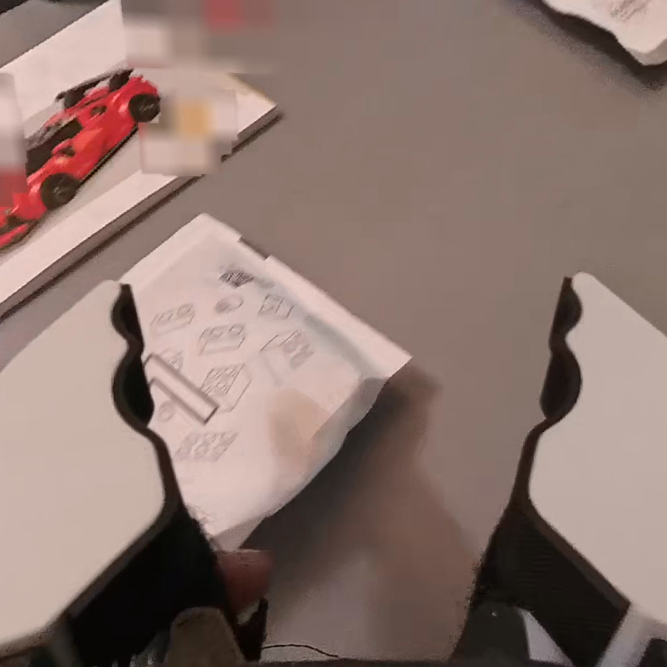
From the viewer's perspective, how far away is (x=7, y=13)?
336 mm

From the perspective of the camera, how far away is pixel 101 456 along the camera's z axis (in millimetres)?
82

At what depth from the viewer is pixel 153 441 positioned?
84 millimetres

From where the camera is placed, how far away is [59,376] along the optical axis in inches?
3.76

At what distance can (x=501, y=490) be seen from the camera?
20.0 centimetres

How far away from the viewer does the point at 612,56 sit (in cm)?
29.7

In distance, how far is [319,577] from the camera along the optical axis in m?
0.191
